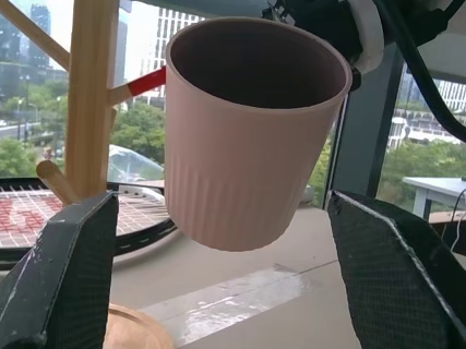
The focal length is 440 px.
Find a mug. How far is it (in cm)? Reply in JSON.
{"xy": [253, 140], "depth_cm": 15.9}
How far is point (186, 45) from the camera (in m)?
0.22
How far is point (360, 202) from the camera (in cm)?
9.0
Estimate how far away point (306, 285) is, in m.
0.43
